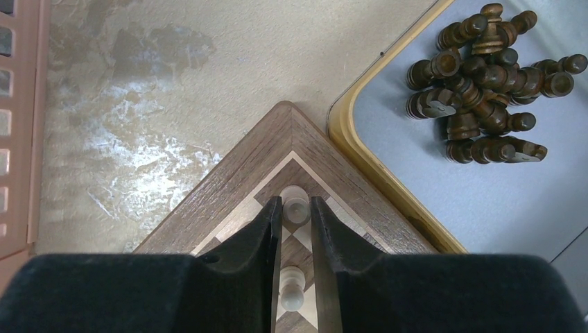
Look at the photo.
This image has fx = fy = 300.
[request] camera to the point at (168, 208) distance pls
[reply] Its depth is about 18.8cm.
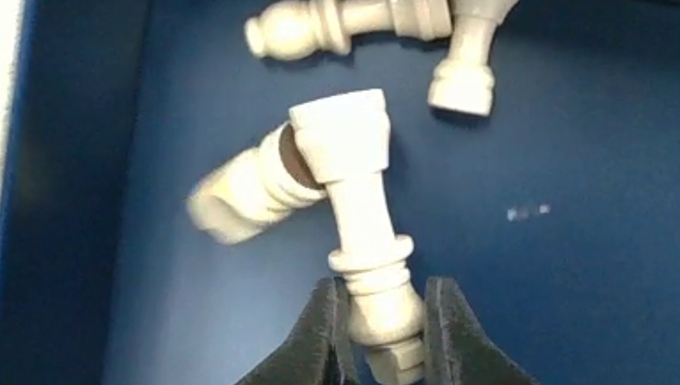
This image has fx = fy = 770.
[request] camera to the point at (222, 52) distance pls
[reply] Its depth is about 17.5cm.
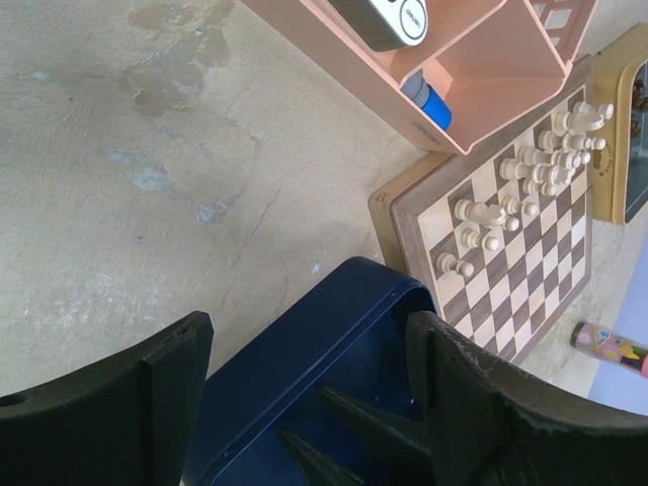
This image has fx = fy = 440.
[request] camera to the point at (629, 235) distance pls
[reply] Its depth is about 67.5cm.
